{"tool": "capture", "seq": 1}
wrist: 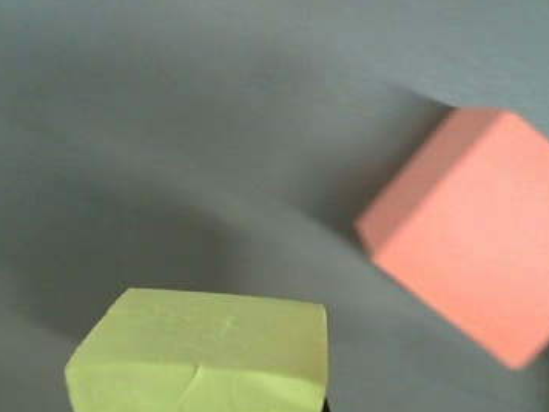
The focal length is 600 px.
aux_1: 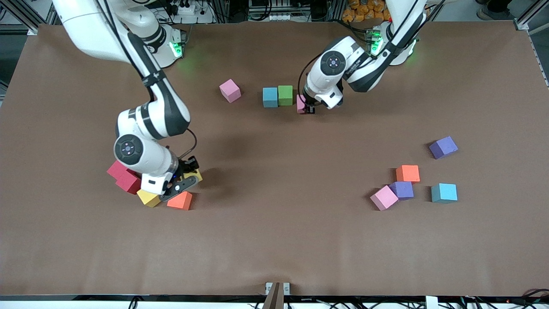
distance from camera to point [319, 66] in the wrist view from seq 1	24 cm
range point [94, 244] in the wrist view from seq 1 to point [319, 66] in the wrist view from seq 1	12 cm
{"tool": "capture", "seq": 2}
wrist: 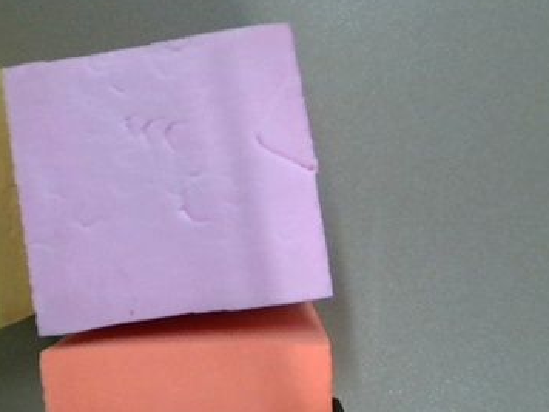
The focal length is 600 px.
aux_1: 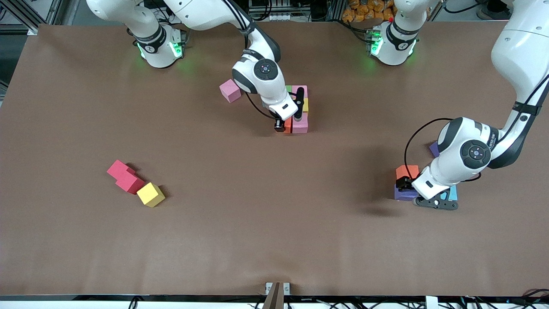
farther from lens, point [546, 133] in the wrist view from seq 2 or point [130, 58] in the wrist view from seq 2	point [546, 133] in the wrist view from seq 2
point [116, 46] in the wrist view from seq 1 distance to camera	24 cm
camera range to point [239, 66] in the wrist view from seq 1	24 cm
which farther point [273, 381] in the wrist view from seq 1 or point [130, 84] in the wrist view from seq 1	point [130, 84] in the wrist view from seq 1
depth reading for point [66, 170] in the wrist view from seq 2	13 cm
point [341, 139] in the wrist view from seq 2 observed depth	19 cm
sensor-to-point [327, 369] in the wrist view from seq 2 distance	12 cm
